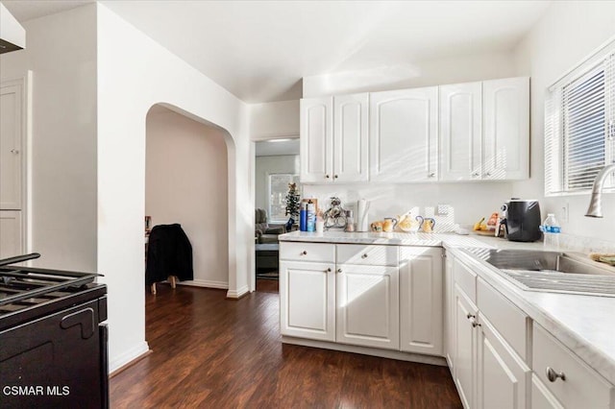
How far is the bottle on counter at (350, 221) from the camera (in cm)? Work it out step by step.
Edge pixels: (349, 210), (349, 232)
Physical span ≈ 21.6 cm
Span in the image = 232 − 210 = 22 px
Focal length ≈ 300 px
Depth = focal length × physical span ÷ span in the image = 300 × 21.6 ÷ 22 = 294.5 cm
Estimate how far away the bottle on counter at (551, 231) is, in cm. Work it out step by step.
Edge pixels: (550, 213), (550, 249)
Physical span ≈ 22.8 cm
Span in the image = 249 − 213 = 36 px
Depth = focal length × physical span ÷ span in the image = 300 × 22.8 ÷ 36 = 190.0 cm
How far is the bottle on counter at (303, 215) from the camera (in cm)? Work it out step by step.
Edge pixels: (303, 200), (302, 231)
Physical span ≈ 29.8 cm
Span in the image = √((303 − 302)² + (231 − 200)²) = 31 px
Depth = focal length × physical span ÷ span in the image = 300 × 29.8 ÷ 31 = 288.4 cm
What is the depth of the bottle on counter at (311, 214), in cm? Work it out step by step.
Edge pixels: (311, 201), (311, 232)
Physical span ≈ 29.7 cm
Span in the image = 232 − 201 = 31 px
Depth = focal length × physical span ÷ span in the image = 300 × 29.7 ÷ 31 = 287.4 cm
